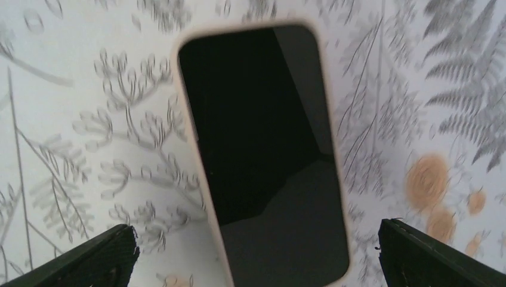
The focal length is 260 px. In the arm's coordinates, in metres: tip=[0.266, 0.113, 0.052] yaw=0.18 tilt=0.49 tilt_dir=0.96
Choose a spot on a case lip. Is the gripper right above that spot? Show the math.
Case lip: at (199, 31)
Spot straight below the gripper: (231, 201)
Gap right in the picture ≈ -0.014 m
Gap up in the picture ≈ 0.086 m
Picture right, in the arm's axes = (cos(yaw), sin(yaw)) = (cos(0.18), sin(0.18)) = (0.984, 0.179)
Picture up, in the arm's axes = (-sin(yaw), cos(yaw)) = (-0.179, 0.984)
Move = gap right × picture right + gap up × picture up = -0.014 × (0.984, 0.179) + 0.086 × (-0.179, 0.984) = (-0.029, 0.082) m
Goal = tip + move = (0.266, 0.113) + (-0.029, 0.082) = (0.237, 0.195) m
Distance to move = √((-0.029)² + 0.082²) = 0.087 m
Lined up (within 0.02 m)? 0.087 ≥ 0.02, so no
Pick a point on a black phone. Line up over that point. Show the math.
Black phone: at (252, 75)
Spot straight below the gripper: (231, 201)
Gap right in the picture ≈ 0.012 m
Gap up in the picture ≈ 0.066 m
Picture right, in the arm's axes = (cos(yaw), sin(yaw)) = (cos(0.18), sin(0.18)) = (0.984, 0.179)
Picture up, in the arm's axes = (-sin(yaw), cos(yaw)) = (-0.179, 0.984)
Move = gap right × picture right + gap up × picture up = 0.012 × (0.984, 0.179) + 0.066 × (-0.179, 0.984) = (0.000, 0.067) m
Goal = tip + move = (0.266, 0.113) + (0.000, 0.067) = (0.266, 0.180) m
Distance to move = √(0.000² + 0.067²) = 0.067 m
Lined up to begin with (within 0.02 m)? 0.067 ≥ 0.02, so no
